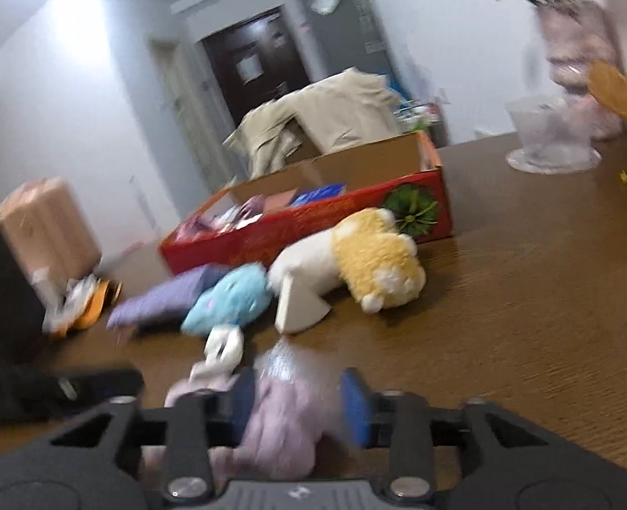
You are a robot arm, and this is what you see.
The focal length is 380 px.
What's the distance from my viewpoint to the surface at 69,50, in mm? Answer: about 2271 millimeters
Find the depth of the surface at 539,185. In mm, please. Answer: about 393 millimeters
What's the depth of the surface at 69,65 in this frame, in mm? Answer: about 2327 millimeters
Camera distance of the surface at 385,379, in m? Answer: about 0.22 meters
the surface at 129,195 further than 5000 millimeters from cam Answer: no
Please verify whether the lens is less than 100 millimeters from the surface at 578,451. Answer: yes
